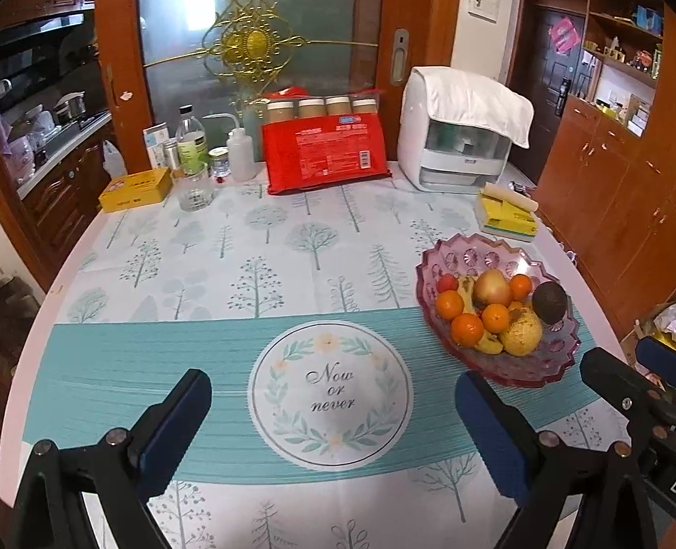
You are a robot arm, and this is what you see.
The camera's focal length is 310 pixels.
I need the depth offset of the spot at pixel (553, 207) relative to the spot at pixel (516, 208), please. Answer in mm.
1281 millimetres

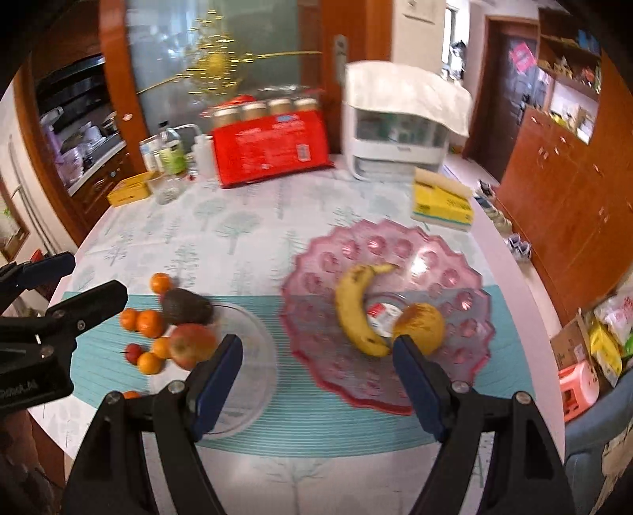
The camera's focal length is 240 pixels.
I need the depth offset of the spot at pixel (217, 227) relative to the spot at pixel (397, 416), please. Answer in mm.
225 millimetres

